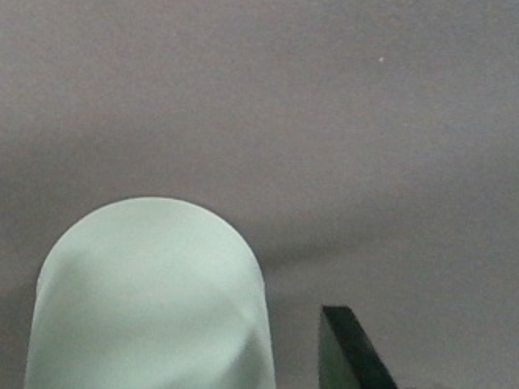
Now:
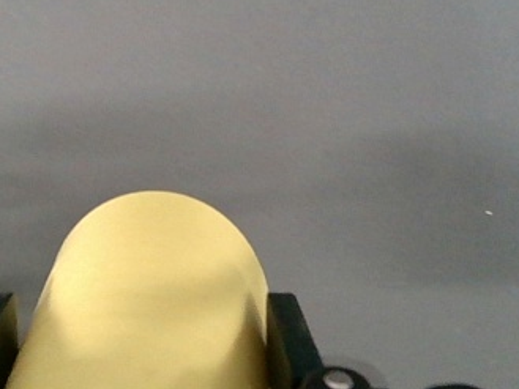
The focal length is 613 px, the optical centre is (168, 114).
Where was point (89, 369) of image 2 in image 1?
moved
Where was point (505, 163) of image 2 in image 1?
out of view
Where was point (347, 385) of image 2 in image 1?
on the gripper
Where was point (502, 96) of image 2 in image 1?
out of view
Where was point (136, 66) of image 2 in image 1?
out of view
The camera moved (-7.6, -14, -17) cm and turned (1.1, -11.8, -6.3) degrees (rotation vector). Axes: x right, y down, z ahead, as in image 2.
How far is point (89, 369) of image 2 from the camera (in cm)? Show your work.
Same point in image 1: it moved, so can't triangulate
Depth ≈ 10.7 cm
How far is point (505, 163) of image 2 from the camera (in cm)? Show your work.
Same point in image 1: out of view, so can't triangulate
Depth ≈ 31.2 cm
